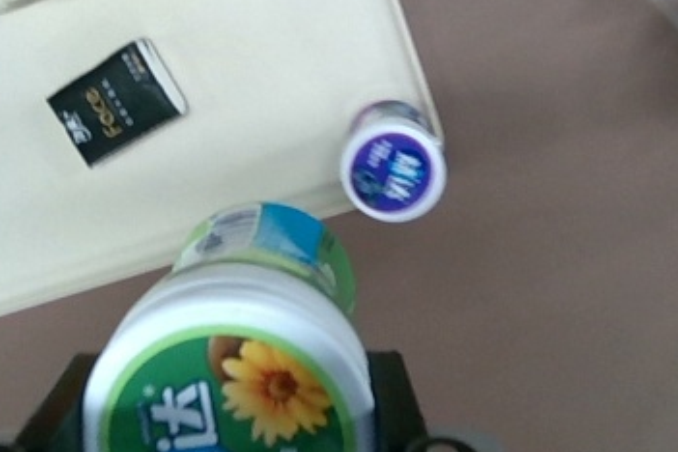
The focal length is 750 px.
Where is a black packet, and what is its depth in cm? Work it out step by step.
Position in the image: (116, 101)
Opposite edges: (67, 132), (166, 72)
Size in pixels = √((166 − 67)² + (132 − 72)²) = 116 px
Real size ≈ 7.4 cm
Depth = focal length × real size ÷ size in pixels = 750 × 7.4 ÷ 116 = 47.8 cm
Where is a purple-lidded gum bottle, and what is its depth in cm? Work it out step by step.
Position in the image: (393, 165)
Opposite edges: (340, 163), (445, 163)
Size in pixels = 445 − 340 = 105 px
Real size ≈ 5.5 cm
Depth = focal length × real size ÷ size in pixels = 750 × 5.5 ÷ 105 = 39.3 cm
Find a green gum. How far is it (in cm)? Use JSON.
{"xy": [228, 422], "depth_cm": 13.0}
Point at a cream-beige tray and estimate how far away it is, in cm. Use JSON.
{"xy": [259, 8], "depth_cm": 46.9}
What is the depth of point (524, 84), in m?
0.463
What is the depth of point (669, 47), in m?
0.448
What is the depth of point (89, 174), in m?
0.506
